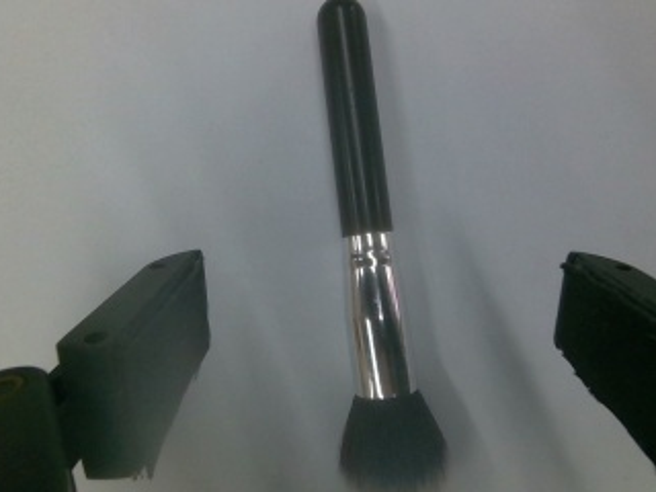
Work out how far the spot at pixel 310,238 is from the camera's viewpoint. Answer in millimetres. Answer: 157 millimetres.
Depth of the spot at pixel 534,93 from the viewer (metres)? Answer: 0.147 metres.
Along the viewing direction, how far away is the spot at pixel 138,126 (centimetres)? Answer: 16.6 centimetres.
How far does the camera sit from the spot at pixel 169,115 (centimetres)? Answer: 16.4 centimetres.
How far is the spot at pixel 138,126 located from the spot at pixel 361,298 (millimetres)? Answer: 105 millimetres.
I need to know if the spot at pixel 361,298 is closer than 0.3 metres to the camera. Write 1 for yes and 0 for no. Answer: 1
